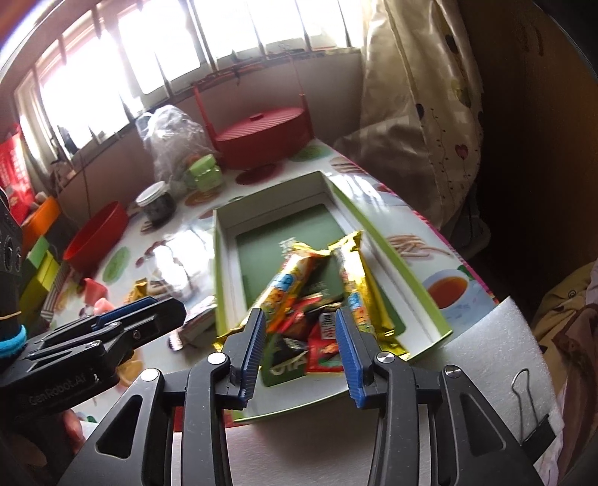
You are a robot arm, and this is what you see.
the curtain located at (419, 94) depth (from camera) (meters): 0.402
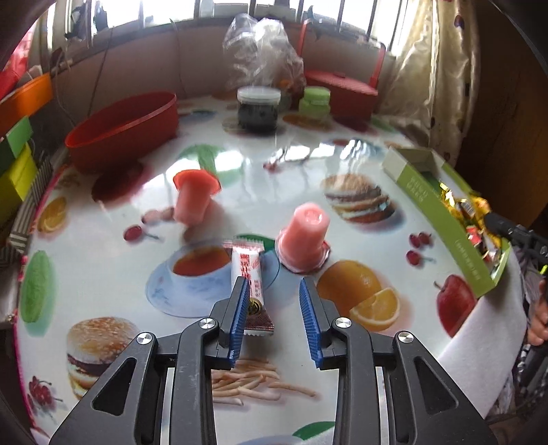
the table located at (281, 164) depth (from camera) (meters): 0.255
